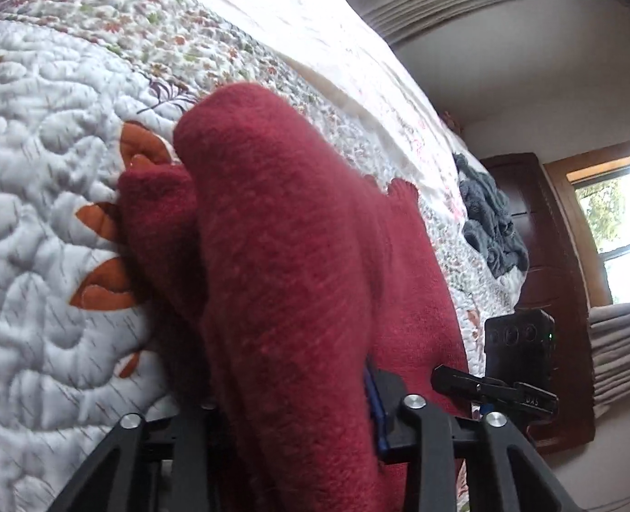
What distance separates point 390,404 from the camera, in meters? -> 0.08 meters
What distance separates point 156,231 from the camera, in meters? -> 0.08 meters
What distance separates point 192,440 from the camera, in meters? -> 0.06 meters
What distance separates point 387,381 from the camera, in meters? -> 0.09 meters
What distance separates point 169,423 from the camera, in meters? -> 0.07 meters
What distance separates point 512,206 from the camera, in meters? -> 1.36 meters
